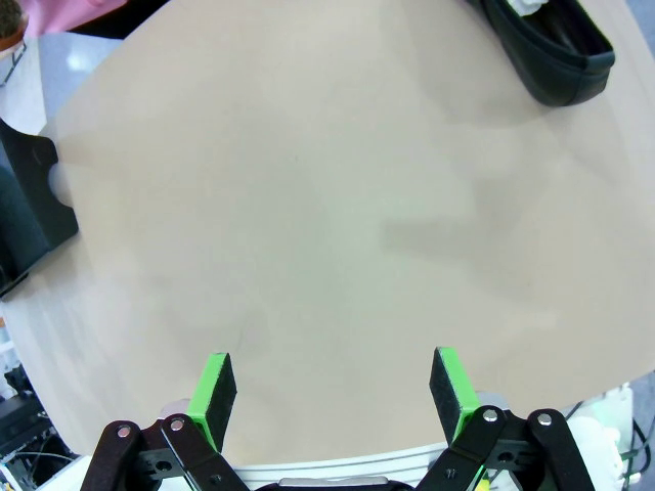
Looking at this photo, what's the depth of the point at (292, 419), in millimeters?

413 mm

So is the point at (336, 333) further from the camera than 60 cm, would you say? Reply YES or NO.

NO

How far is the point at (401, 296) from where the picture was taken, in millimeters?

343 mm

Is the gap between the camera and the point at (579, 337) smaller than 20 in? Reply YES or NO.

YES

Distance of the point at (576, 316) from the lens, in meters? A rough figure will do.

0.30 m

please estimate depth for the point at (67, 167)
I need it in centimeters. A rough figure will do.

45 cm

